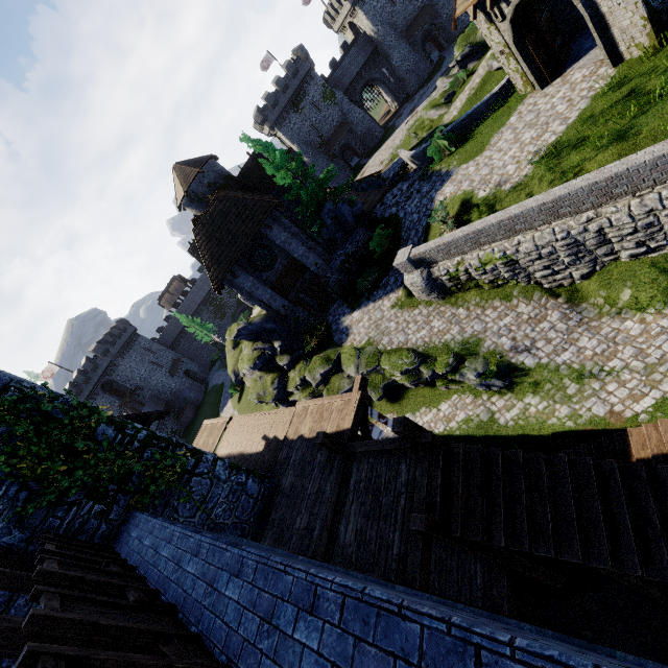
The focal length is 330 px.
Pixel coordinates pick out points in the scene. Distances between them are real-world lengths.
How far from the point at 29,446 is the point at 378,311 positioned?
16.4 metres

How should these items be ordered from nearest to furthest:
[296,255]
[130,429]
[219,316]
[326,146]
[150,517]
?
[150,517], [130,429], [296,255], [326,146], [219,316]

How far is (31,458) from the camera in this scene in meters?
8.55

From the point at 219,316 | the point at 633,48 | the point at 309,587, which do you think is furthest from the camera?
the point at 219,316

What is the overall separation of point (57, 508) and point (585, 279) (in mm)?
18368

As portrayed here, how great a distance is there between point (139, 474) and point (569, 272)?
16360 mm

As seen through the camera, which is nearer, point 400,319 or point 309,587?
point 309,587

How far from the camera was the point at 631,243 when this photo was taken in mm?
10750

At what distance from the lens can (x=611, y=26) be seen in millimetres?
11195

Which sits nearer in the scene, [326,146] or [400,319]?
[400,319]

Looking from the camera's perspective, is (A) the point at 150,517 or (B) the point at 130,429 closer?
(A) the point at 150,517

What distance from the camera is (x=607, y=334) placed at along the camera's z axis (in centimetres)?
1173

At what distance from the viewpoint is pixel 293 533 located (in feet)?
32.0

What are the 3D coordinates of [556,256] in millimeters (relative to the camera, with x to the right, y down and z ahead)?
(8293, -2894, 12430)

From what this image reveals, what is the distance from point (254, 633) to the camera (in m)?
3.17

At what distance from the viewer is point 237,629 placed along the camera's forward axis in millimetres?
3379

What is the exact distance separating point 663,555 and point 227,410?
39.9 m

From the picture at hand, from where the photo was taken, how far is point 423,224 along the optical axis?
61.0 ft

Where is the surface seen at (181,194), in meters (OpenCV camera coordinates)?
(-14.23, -12.97, 31.08)

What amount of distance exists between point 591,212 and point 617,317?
387 cm

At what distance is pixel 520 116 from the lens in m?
15.3

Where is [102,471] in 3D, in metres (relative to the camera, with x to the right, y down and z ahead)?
(-6.42, 3.81, 9.28)

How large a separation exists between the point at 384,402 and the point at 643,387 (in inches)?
437
